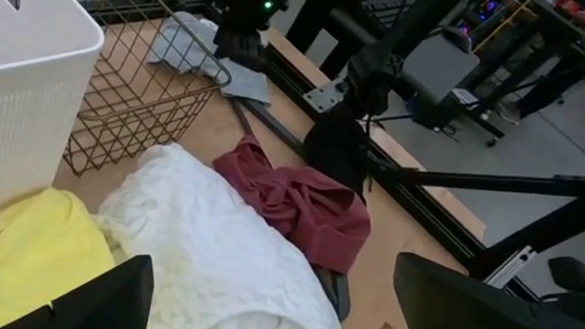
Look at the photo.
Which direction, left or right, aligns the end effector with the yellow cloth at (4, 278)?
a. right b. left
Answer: b
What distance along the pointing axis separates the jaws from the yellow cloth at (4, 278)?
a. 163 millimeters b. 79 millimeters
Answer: a
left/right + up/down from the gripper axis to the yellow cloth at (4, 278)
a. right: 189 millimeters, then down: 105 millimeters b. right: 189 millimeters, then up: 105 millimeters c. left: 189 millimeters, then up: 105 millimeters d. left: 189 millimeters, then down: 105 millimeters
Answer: d
